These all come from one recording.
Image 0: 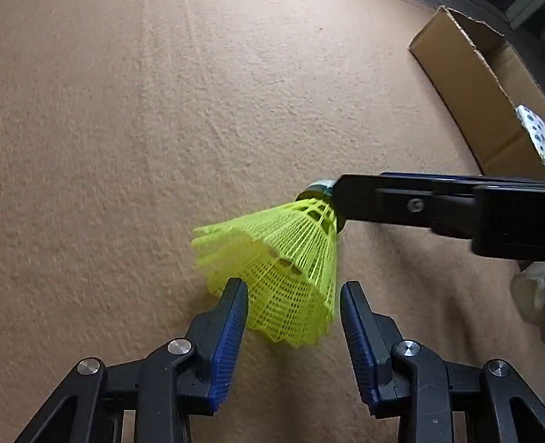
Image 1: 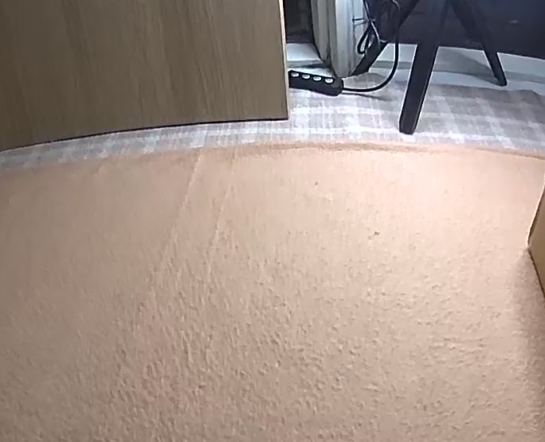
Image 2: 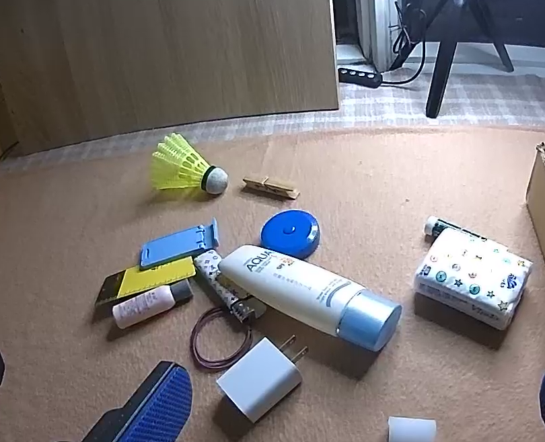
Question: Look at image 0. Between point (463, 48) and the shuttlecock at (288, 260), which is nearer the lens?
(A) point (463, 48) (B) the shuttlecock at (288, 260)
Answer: B

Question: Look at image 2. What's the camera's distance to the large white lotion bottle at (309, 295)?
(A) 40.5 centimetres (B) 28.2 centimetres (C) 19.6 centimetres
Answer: B

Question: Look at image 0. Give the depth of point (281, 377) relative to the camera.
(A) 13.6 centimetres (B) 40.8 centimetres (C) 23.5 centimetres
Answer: A

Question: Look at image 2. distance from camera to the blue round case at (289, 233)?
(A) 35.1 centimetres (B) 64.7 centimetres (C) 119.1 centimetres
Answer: A

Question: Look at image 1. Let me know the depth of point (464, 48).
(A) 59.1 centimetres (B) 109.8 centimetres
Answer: A

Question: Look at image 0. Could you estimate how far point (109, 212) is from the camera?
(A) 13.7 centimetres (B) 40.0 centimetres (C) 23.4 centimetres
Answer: A

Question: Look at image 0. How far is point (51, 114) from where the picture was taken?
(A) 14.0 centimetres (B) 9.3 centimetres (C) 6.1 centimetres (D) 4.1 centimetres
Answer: A

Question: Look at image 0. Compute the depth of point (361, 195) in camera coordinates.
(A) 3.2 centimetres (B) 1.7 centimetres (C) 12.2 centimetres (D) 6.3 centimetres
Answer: C

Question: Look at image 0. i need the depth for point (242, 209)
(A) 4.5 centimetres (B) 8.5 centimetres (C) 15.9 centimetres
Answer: C

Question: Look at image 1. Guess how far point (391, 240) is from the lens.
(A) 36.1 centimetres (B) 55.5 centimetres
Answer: A

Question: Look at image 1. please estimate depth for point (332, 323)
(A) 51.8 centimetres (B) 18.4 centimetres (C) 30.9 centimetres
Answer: C

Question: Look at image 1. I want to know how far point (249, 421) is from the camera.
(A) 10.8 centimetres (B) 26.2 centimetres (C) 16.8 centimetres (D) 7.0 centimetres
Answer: B

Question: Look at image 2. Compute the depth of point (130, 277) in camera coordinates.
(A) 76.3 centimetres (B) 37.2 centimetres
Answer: B

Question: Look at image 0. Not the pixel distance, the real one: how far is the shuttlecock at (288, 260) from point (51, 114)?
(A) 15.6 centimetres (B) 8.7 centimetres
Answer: A

